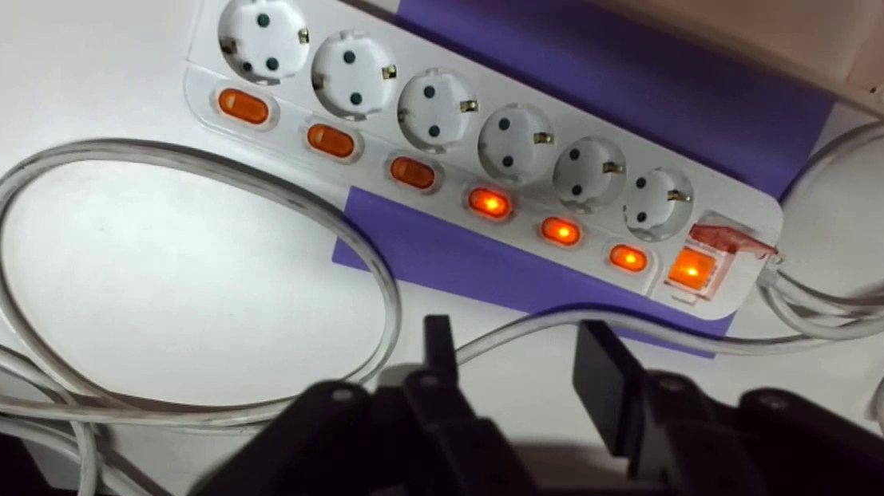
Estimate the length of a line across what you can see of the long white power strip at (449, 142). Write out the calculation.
Physical size ~ 31.1 cm
Opposite edges: (194, 32), (757, 276)
Apparent size = sqrt((757 - 194)**2 + (276 - 32)**2) = 614 px
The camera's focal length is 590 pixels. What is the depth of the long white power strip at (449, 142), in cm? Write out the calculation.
Depth = focal length * physical size / apparent size = 590 * 31.1 / 614 = 29.9 cm
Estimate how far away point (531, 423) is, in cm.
38.5
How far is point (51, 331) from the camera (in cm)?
32.4
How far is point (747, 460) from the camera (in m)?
0.09
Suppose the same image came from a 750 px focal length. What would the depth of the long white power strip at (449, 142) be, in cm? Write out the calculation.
Depth = focal length * physical size / apparent size = 750 * 31.1 / 614 = 38.0 cm
